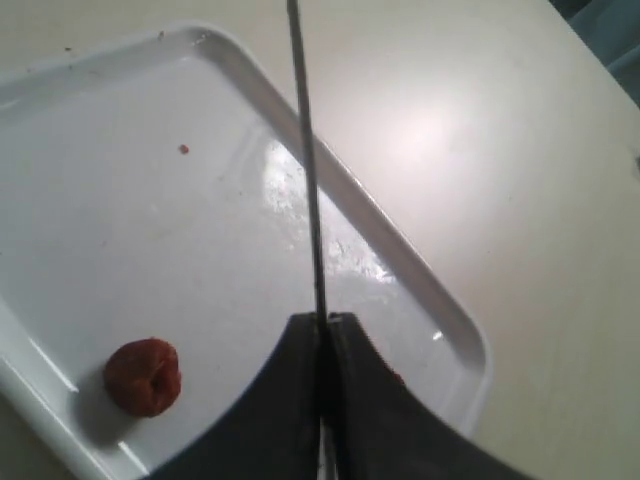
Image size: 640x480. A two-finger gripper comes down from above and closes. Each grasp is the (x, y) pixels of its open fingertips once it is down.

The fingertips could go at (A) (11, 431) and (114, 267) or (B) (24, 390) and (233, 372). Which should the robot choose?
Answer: B

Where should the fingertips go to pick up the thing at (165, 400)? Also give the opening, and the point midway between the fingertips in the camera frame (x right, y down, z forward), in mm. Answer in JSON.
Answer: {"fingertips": [[101, 322], [178, 440]], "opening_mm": 50, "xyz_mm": [-64, 58, 177]}

